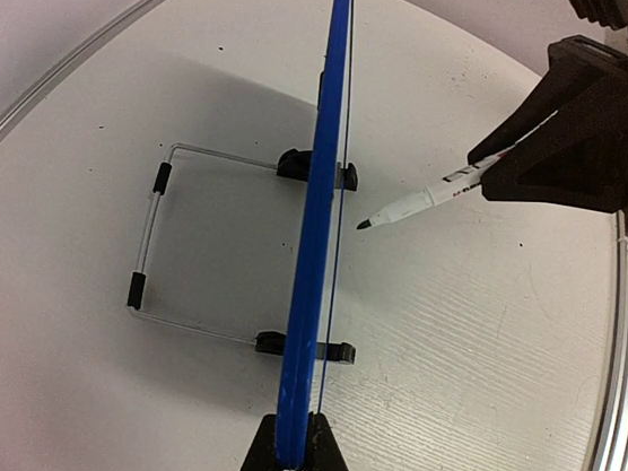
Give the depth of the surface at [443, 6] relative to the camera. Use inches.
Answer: roughly 21.6 inches
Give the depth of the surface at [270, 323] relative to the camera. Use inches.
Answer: roughly 11.4 inches
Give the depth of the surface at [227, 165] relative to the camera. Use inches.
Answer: roughly 13.5 inches
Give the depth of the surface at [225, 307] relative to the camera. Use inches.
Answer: roughly 11.3 inches
